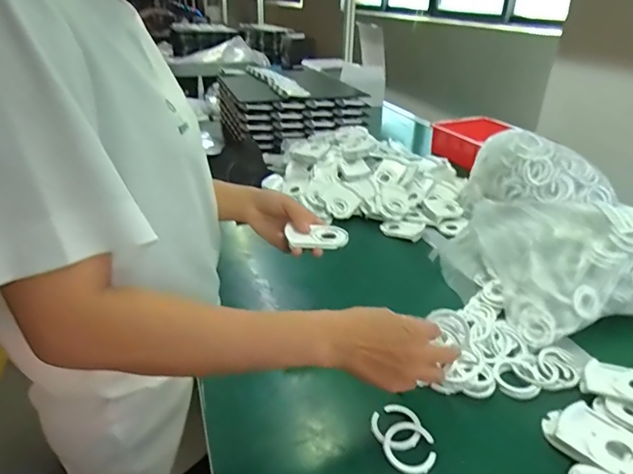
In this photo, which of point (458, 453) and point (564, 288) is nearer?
point (458, 453)

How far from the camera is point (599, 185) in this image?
33.94 inches

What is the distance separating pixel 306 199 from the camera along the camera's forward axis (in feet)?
3.099

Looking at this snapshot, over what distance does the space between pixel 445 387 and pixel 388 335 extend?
0.174m

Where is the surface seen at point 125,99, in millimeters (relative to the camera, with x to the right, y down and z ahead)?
(-160, -115, 379)

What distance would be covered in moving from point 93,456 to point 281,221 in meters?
0.367

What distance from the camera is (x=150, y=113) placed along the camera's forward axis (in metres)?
0.408

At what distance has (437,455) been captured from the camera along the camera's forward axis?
456 mm

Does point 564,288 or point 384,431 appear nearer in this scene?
point 384,431

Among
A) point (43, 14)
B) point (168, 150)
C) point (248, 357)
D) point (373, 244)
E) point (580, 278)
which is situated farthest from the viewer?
point (373, 244)

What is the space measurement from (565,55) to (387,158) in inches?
34.29

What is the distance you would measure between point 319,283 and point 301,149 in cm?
36.5

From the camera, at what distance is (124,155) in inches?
15.98

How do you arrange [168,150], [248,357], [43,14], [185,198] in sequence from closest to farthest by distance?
1. [43,14]
2. [248,357]
3. [168,150]
4. [185,198]

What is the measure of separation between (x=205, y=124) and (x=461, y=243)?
1303 mm

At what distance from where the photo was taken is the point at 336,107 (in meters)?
1.317

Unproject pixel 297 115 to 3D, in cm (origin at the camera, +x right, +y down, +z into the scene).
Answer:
(-5.4, -34.8, 129.6)

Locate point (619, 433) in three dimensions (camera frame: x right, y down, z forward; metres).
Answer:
(0.309, 0.200, 0.461)

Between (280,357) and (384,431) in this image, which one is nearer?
(280,357)

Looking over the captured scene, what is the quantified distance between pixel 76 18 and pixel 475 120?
1274 mm

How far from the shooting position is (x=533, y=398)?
0.524 meters

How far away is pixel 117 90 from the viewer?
0.370 m

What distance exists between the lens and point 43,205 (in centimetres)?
32.5
